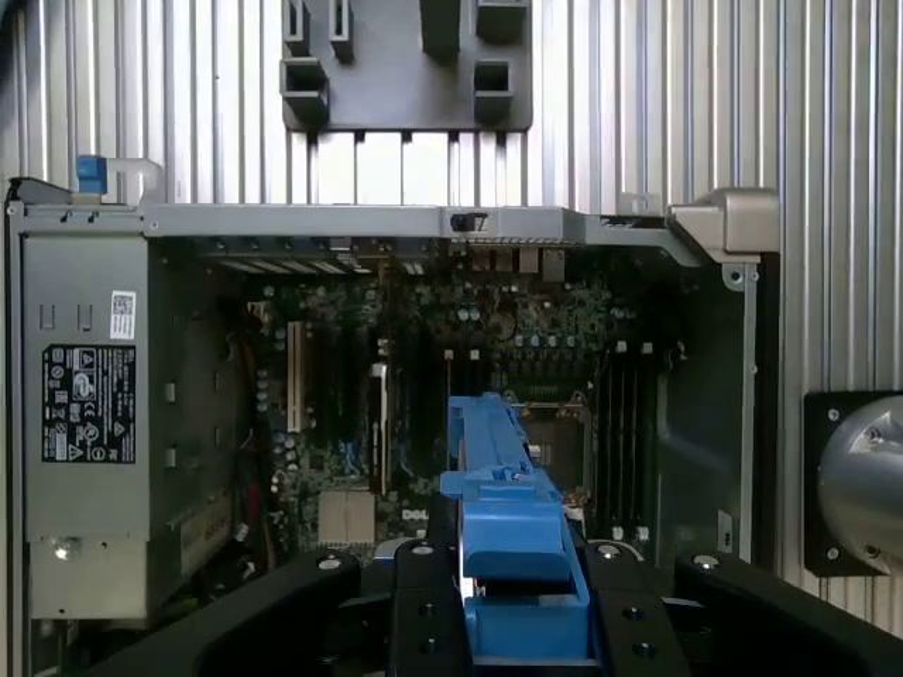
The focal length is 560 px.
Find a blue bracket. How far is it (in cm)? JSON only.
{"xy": [515, 535], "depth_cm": 10.8}
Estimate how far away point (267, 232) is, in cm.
29.4
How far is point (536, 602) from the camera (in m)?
0.10
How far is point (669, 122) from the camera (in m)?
0.47
